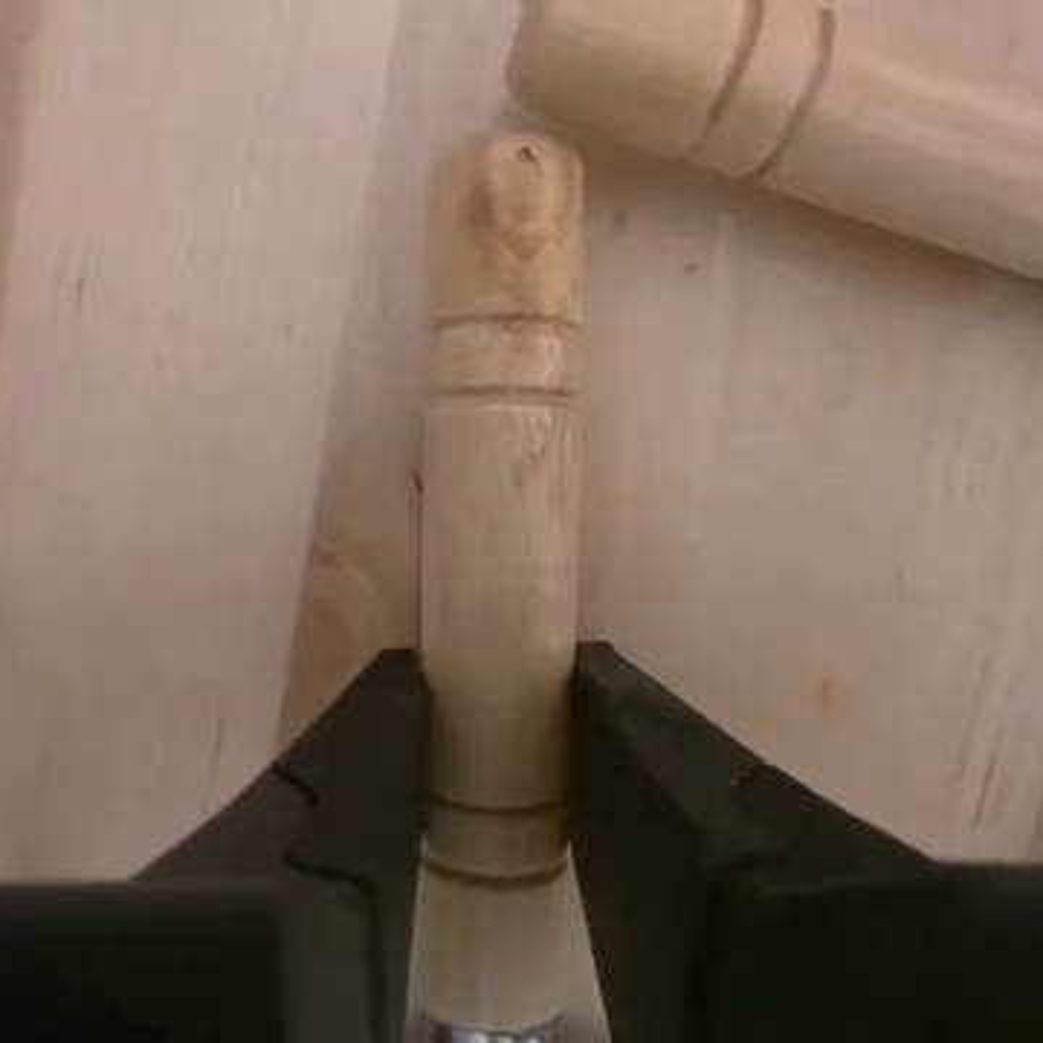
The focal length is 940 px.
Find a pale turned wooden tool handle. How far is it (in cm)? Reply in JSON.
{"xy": [499, 493], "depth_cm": 9.4}
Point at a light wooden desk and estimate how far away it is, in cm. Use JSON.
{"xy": [120, 349], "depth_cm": 10.9}
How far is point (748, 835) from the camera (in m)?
0.064
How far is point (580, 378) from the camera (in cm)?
9.7
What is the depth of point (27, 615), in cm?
11.2
